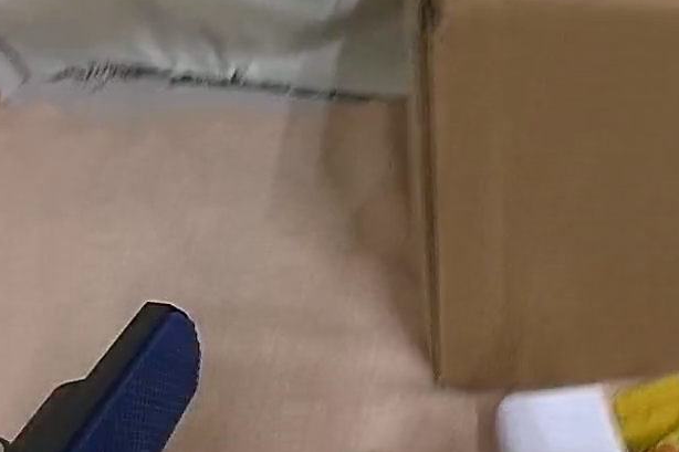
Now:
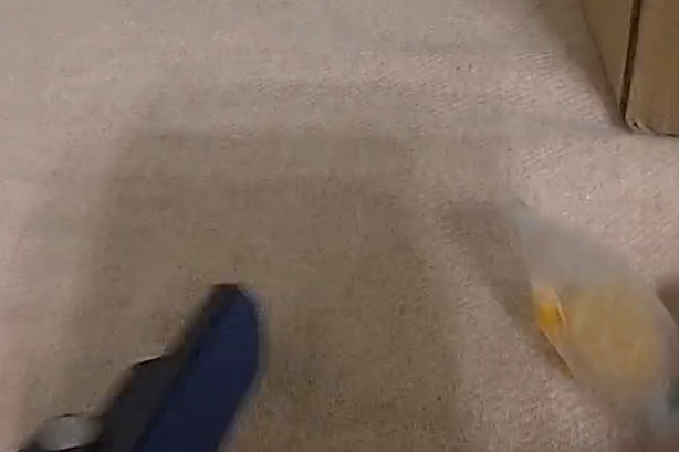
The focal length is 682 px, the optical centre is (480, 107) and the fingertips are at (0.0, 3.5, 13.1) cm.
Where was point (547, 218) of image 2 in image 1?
[385, 444]
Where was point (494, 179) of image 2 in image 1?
[349, 426]
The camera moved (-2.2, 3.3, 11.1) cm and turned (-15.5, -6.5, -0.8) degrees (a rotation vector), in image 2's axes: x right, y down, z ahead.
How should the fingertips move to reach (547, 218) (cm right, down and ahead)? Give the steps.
Match in image 1: (385, 444)
Lens distortion: too large to triangulate
Depth by eye ≈ 14.0 cm
Right of the camera = (x − centre x) × depth ÷ focal length = (547 − 480) × 14.0 ÷ 682 = 1.4 cm
Down from the camera = (y − centre y) × depth ÷ focal length = (218 − 107) × 14.0 ÷ 682 = 2.3 cm
Offset = (right, down, depth) − fingertips = (1.4, 2.3, 14.0) − (0.0, 3.5, 13.1) = (1.4, -1.2, 0.9) cm
Would the fingertips close on that exact spot? maybe
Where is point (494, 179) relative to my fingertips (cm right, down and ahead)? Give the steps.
Match in image 1: (349, 426)
Lens distortion: too large to triangulate
Depth by eye ≈ 14.7 cm
Right of the camera = (x − centre x) × depth ÷ focal length = (494 − 480) × 14.7 ÷ 682 = 0.3 cm
Down from the camera = (y − centre y) × depth ÷ focal length = (179 − 107) × 14.7 ÷ 682 = 1.6 cm
Offset = (right, down, depth) − fingertips = (0.3, 1.6, 14.7) − (0.0, 3.5, 13.1) = (0.3, -1.9, 1.6) cm
Would the fingertips close on that exact spot? no
